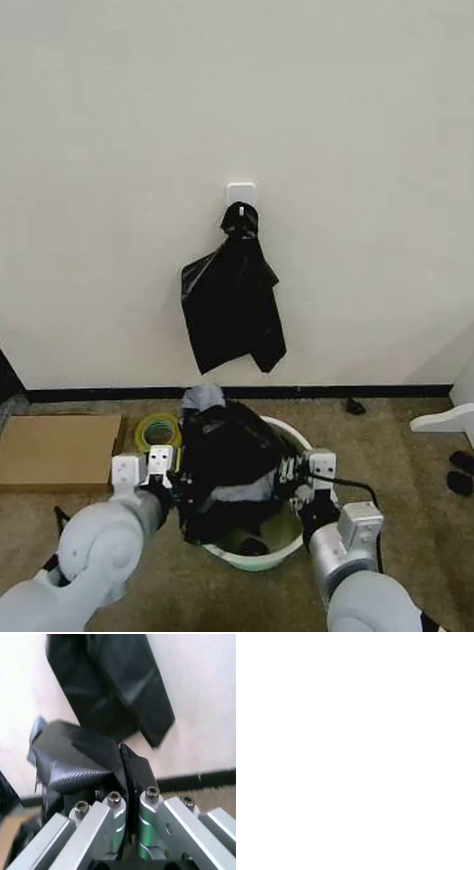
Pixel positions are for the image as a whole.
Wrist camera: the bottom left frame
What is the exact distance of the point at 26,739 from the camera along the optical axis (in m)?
0.55

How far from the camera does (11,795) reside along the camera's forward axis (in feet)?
2.51

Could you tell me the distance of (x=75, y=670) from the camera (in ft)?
1.11

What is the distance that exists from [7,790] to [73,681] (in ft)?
2.26

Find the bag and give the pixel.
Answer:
[84,762]

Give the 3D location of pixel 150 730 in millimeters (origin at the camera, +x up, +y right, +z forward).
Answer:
(40, 78, 398)

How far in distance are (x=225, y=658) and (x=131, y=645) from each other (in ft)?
0.66

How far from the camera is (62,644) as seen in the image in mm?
316

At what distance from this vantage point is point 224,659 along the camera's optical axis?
35.5cm

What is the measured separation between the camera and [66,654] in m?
0.32

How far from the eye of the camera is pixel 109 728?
415 mm

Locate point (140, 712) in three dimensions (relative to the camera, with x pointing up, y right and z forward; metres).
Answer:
(0.070, 0.051, 0.380)

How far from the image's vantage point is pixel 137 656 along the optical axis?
0.33 m
